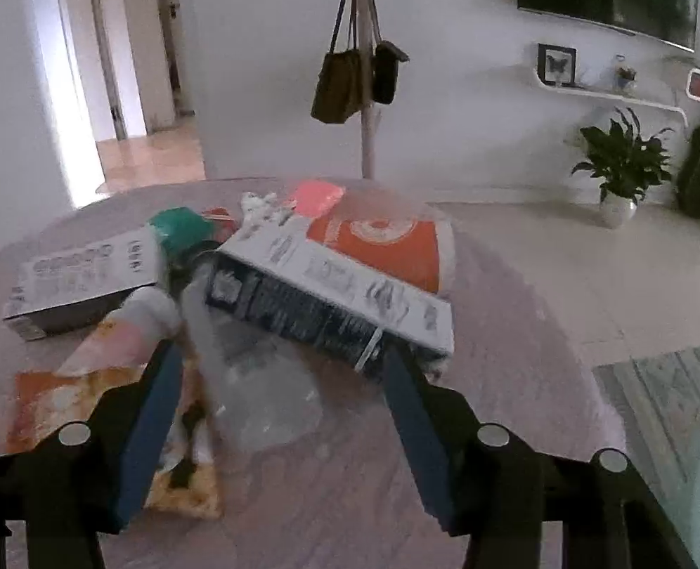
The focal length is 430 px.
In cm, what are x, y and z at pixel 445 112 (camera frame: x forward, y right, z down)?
(167.7, 41.6, -70.3)

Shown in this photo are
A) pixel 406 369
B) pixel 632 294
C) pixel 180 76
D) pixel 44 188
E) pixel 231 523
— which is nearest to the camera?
pixel 406 369

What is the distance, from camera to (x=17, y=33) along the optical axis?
3.910 ft

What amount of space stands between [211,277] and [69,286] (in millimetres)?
138

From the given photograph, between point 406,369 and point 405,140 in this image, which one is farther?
point 405,140

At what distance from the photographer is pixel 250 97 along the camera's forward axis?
161.3 centimetres

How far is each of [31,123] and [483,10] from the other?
1.976 meters

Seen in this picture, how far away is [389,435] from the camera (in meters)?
0.229

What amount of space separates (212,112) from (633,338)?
183.6 centimetres

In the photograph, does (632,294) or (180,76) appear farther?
(180,76)

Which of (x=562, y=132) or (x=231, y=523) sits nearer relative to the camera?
(x=231, y=523)

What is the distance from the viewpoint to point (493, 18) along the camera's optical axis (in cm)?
142.8

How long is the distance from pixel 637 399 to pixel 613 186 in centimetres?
141.8

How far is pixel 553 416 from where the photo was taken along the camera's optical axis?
9.06 inches

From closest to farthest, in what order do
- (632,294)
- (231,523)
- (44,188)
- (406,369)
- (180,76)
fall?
1. (406,369)
2. (231,523)
3. (632,294)
4. (44,188)
5. (180,76)

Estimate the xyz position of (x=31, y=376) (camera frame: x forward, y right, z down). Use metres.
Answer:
(0.177, -0.162, 0.053)

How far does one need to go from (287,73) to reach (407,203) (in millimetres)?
1395

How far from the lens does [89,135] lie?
2.053 metres

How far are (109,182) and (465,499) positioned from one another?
2.712 metres

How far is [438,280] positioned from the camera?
282 mm

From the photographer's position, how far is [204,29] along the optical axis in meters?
1.429

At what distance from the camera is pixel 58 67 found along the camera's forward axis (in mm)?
1633

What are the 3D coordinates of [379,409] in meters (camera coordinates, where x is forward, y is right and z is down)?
(0.243, 0.018, 0.072)
